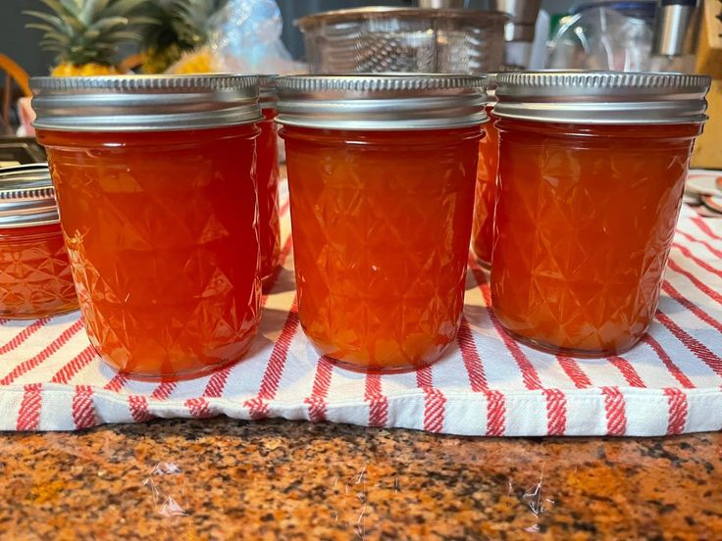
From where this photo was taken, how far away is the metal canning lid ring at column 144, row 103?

About 27.1cm from the camera.

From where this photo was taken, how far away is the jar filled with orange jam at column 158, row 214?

About 28.7cm from the camera.

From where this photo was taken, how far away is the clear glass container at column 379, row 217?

About 29.4cm from the camera.

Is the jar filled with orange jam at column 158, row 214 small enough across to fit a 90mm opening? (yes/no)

Yes.

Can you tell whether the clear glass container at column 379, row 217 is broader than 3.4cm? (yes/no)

Yes.

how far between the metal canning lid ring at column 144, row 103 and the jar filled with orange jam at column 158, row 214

Estimated: 3.6cm.

